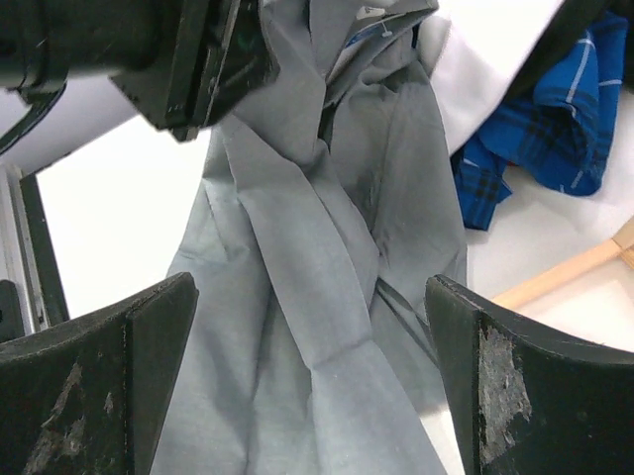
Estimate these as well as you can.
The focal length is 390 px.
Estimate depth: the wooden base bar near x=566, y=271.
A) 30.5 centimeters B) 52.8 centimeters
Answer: A
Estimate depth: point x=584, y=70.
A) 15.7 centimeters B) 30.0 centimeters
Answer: B
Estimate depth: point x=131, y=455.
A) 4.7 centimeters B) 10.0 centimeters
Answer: B
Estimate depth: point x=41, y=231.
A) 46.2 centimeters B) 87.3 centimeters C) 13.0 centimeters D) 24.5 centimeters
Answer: A
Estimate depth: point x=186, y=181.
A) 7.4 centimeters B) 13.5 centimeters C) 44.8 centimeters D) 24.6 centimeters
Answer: C
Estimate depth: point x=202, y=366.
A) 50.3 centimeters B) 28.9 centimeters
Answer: B
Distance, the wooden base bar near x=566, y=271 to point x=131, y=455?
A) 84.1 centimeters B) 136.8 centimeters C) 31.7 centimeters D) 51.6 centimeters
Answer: C
